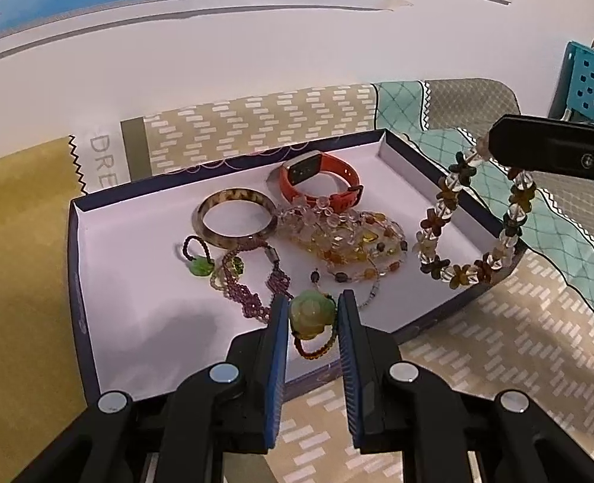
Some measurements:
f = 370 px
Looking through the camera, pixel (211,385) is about 7.7 cm away.
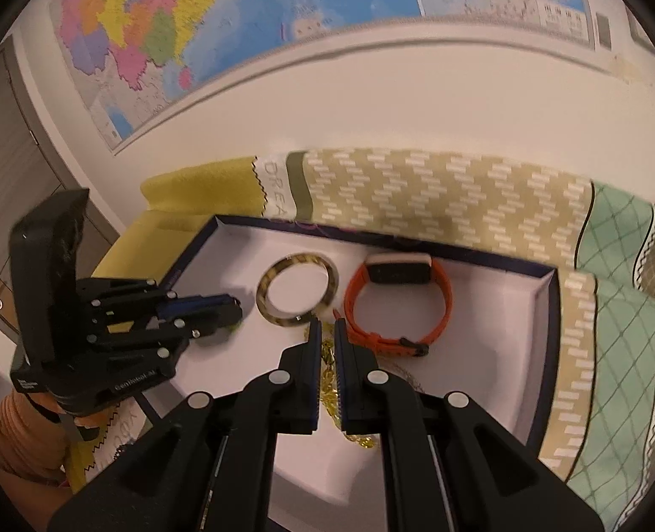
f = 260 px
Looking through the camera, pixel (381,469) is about 10.4 cm away.
